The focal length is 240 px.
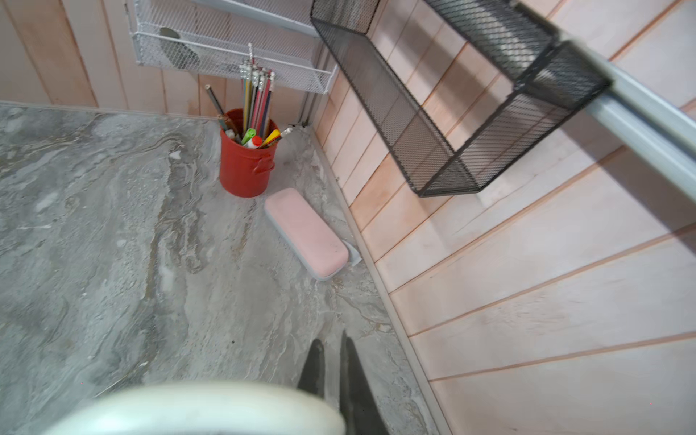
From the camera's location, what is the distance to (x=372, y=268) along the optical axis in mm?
482

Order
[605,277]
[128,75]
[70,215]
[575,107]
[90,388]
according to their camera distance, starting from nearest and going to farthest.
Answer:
[575,107] < [605,277] < [90,388] < [70,215] < [128,75]

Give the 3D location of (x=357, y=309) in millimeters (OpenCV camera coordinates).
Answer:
(40, 151, 415)

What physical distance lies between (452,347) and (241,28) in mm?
627

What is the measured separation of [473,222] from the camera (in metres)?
0.339

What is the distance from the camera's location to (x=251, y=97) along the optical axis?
14.89 inches

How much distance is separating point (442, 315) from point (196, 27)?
24.07 inches

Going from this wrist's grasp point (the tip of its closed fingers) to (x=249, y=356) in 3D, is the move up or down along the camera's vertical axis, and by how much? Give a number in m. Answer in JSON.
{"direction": "down", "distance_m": 0.126}

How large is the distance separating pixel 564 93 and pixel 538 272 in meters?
0.186

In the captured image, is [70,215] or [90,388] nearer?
[90,388]

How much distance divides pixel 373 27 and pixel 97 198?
0.531 m

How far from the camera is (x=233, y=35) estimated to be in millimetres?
448

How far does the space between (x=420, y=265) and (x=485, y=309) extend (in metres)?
0.112

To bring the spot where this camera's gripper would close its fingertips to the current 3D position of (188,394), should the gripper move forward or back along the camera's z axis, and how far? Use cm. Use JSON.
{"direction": "back", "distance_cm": 4.6}

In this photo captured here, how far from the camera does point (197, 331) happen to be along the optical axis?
319 mm

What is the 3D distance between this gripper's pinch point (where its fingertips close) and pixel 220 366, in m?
0.287

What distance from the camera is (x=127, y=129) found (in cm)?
44.4

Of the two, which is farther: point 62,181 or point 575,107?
point 62,181

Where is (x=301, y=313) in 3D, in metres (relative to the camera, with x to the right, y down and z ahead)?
(-0.051, 0.143, 0.378)

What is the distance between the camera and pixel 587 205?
243 millimetres

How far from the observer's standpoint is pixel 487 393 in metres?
0.342

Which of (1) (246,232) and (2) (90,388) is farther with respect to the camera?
(1) (246,232)

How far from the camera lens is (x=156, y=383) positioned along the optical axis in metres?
0.278

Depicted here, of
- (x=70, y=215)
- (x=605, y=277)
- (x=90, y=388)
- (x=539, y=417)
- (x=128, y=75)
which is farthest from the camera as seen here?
(x=128, y=75)

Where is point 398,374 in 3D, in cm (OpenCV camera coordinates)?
(10.1, 23.4, 38.0)

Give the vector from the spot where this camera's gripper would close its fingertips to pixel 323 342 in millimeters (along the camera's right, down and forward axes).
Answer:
(-17, 129, 272)

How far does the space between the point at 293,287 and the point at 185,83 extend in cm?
46.5
